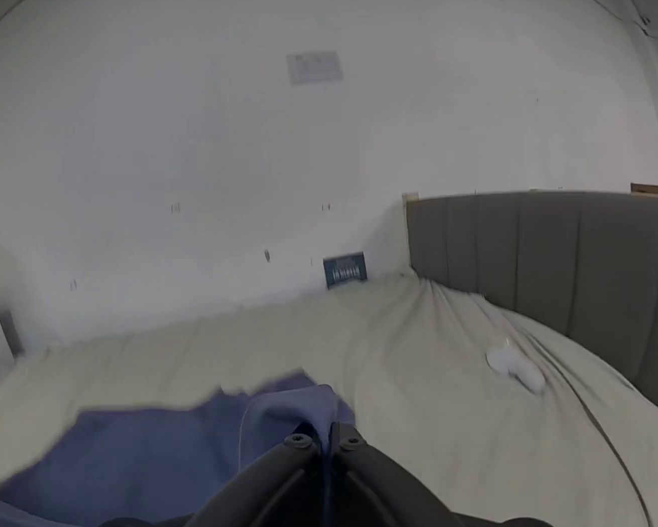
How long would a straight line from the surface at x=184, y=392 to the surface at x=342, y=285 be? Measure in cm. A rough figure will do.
77
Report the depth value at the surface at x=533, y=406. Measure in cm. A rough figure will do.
31
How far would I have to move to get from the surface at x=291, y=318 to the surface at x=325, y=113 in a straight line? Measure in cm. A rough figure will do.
85
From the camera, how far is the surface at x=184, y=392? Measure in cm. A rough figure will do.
50
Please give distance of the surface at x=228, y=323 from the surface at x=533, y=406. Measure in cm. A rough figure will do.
89
